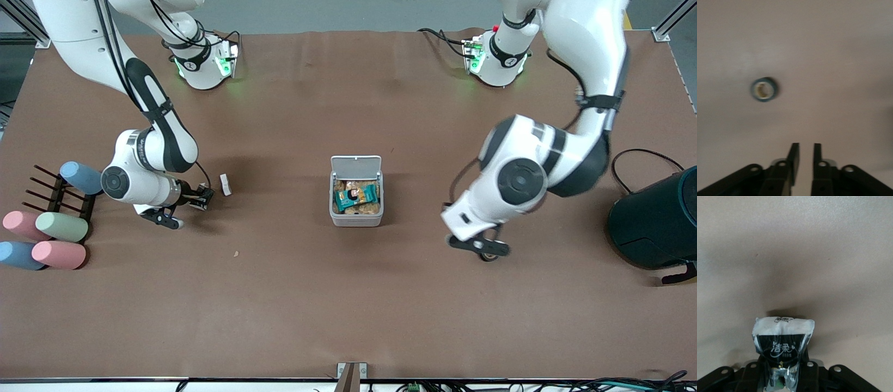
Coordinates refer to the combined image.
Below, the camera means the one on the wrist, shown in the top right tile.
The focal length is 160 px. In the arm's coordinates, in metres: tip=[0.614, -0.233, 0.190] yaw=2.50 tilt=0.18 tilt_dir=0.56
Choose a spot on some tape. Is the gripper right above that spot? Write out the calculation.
Tape: at (764, 89)
Going straight down, the gripper lands at: (816, 106)
Gap right in the picture: about -0.115 m
Gap up in the picture: about 0.039 m
Picture right, in the arm's axes = (cos(yaw), sin(yaw)) = (cos(2.50), sin(2.50)) = (-0.801, 0.598)
Picture up, in the arm's axes = (-sin(yaw), cos(yaw)) = (-0.598, -0.801)
Move = gap right * picture right + gap up * picture up = -0.115 * (-0.801, 0.598) + 0.039 * (-0.598, -0.801) = (0.069, -0.100) m
Goal = tip + move = (0.614, -0.233) + (0.069, -0.100) = (0.683, -0.333) m
Length of the move = sqrt(0.069^2 + (-0.100)^2) = 0.121 m
Lined up (within 0.02 m)? 0.121 >= 0.02, so no
